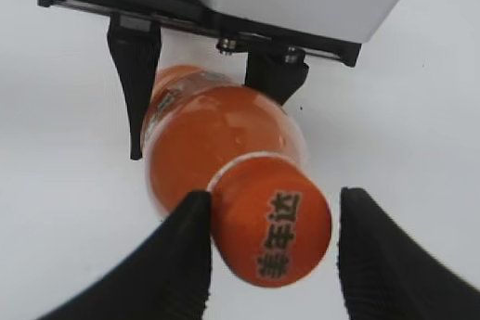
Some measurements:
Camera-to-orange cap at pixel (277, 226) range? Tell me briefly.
Estimated at 11.1 cm.
